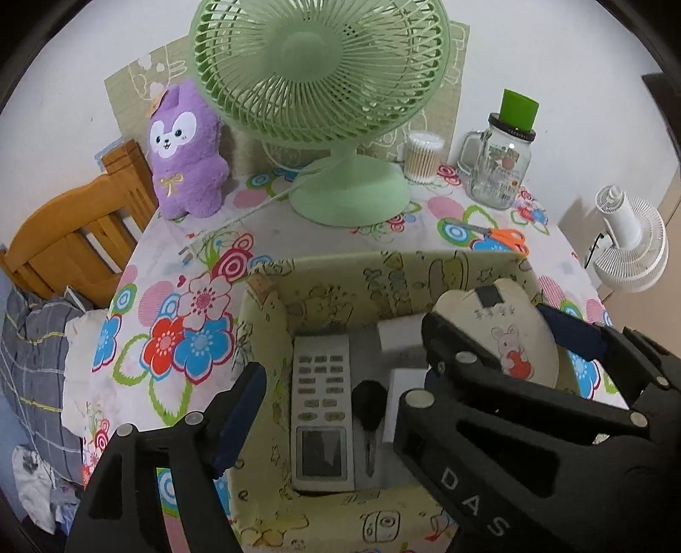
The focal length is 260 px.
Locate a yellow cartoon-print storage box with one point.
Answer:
[272, 323]

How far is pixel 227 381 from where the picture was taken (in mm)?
213

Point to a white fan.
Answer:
(630,246)

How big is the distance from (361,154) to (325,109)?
0.263 meters

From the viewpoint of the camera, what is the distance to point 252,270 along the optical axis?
15.3 cm

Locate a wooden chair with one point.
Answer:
(72, 238)

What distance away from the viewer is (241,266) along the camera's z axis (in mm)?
288

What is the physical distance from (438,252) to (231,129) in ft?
1.274

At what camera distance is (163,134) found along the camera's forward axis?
9.80 inches

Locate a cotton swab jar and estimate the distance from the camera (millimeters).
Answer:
(421, 157), 343 millimeters

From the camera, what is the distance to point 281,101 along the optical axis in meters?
0.160

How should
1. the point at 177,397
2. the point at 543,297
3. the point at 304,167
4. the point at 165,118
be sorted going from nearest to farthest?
the point at 543,297, the point at 177,397, the point at 165,118, the point at 304,167

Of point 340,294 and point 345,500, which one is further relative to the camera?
point 340,294

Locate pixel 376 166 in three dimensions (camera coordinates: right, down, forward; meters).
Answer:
(0.050, -0.199, 0.362)

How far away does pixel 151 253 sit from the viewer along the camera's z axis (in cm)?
31.2

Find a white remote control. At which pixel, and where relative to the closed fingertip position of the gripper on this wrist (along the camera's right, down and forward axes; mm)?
(322, 408), offset (-15, 45, 45)

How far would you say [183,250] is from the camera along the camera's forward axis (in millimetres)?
309

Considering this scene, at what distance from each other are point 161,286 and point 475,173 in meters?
0.469

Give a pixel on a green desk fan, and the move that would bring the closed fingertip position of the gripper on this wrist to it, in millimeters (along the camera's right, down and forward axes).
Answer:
[327,85], offset (-11, -192, 16)

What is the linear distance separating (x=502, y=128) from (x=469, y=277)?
0.252 metres

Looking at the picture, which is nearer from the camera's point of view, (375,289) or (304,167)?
(375,289)

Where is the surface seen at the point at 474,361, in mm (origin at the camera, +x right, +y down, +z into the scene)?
(42, 21, 75)

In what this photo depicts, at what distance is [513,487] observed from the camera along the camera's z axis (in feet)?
0.111
